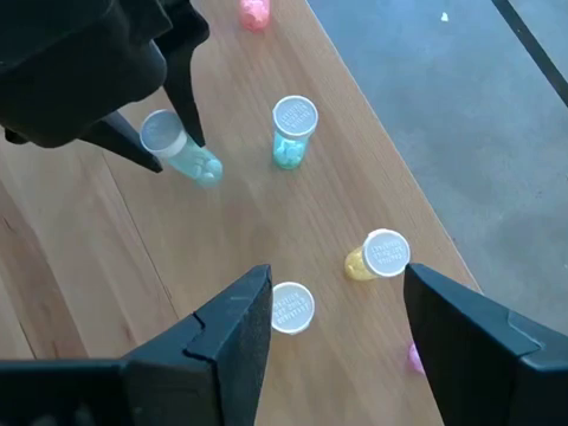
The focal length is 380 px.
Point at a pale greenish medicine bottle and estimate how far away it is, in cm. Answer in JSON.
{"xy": [167, 141], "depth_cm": 22.7}
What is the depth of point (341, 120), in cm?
30.4
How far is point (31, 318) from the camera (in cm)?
37.0
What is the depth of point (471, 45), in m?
1.55
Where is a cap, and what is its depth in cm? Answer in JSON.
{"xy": [294, 299], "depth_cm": 19.8}
